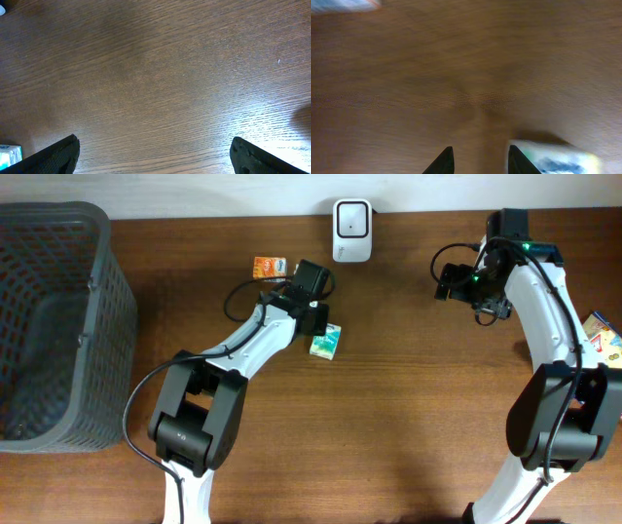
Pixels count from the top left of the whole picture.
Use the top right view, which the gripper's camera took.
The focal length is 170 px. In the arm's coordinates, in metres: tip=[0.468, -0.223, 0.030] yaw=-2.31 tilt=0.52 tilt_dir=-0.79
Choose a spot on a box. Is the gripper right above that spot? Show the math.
Box: pixel (562, 165)
Going straight down, the gripper lands at: (479, 141)
Offset right in the image ≈ 0.063 m
Offset up in the image ≈ -0.018 m
Image right, in the arm's axes = (cos(yaw), sin(yaw)) = (cos(-2.31), sin(-2.31)) = (-0.674, -0.739)
Image up, in the arm's axes = (-sin(yaw), cos(yaw)) = (0.739, -0.674)
Move = offset right · image right + offset up · image up = 0.063 · (-0.674, -0.739) + (-0.018) · (0.739, -0.674) = (-0.056, -0.034) m
New position = tip + move = (0.468, -0.223) + (-0.056, -0.034) = (0.412, -0.257) m
Length of the move = √((-0.056)² + (-0.034)²) = 0.066 m
Lined up (within 0.02 m)? 0.066 ≥ 0.02, so no
